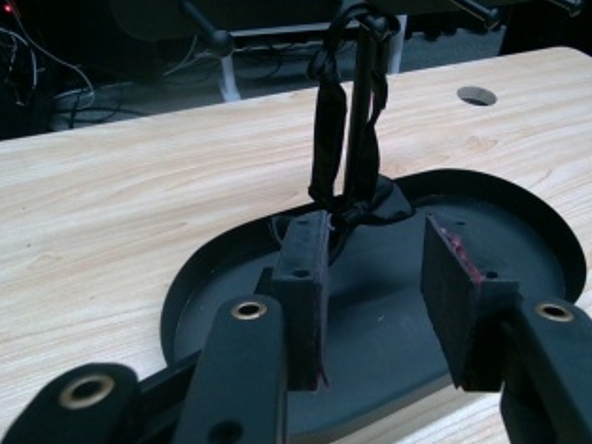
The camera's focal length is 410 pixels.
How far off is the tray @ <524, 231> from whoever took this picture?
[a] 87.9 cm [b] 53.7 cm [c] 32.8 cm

c

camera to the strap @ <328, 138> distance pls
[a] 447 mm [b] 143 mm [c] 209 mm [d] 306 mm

c

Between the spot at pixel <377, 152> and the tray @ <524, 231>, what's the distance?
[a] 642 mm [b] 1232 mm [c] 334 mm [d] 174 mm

d

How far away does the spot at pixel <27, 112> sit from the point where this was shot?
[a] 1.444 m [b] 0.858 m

a

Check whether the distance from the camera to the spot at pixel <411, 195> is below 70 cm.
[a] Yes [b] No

a

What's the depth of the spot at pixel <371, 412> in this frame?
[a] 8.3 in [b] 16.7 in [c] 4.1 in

a

